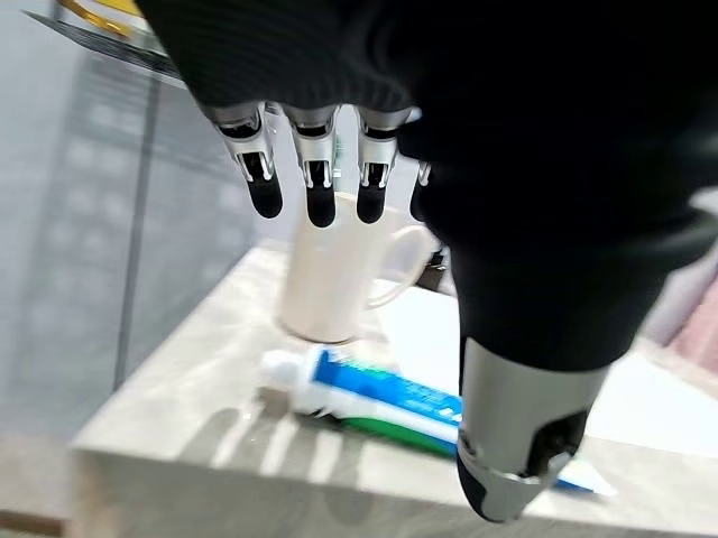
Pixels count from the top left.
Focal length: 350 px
Q: Which is nearest the camera out of the surface at (386,436) and the surface at (190,189)?
(A) the surface at (386,436)
(B) the surface at (190,189)
A: A
Q: Distance of the surface at (390,235) from the lens?
(A) 0.430 m
(B) 0.176 m
(C) 0.276 m
A: C
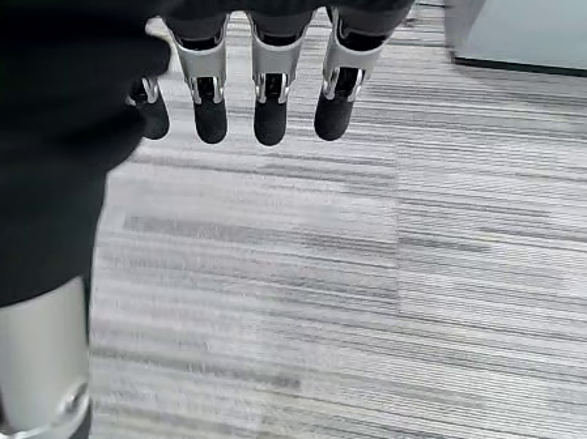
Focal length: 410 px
Q: Which is nearest the camera out of the surface at (293,417) and the surface at (469,67)?
(A) the surface at (293,417)
(B) the surface at (469,67)
A: A
Q: Distance of the surface at (220,329) from the lens?
(A) 4.910 m
(B) 2.412 m
(C) 0.582 m
(D) 1.185 m
A: C
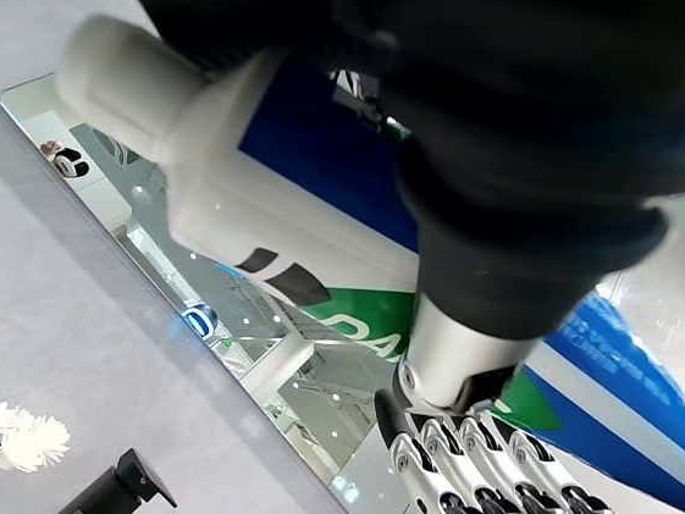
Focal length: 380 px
Q: Which is nearest the camera out of the surface at (247,148) and the surface at (141,396)?
(A) the surface at (247,148)
(B) the surface at (141,396)
A: A
Q: Distance of the surface at (310,232) from the lens?
(A) 0.078 m
(B) 0.120 m
A: A
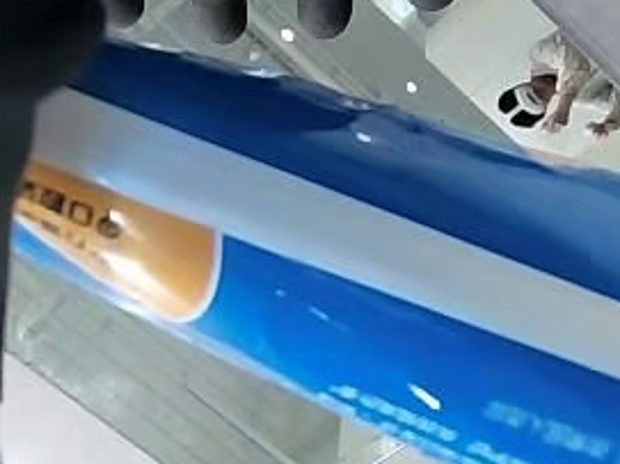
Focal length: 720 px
Q: Distance of the surface at (348,273) from the lens?
(A) 0.099 m
(B) 0.049 m
A: A
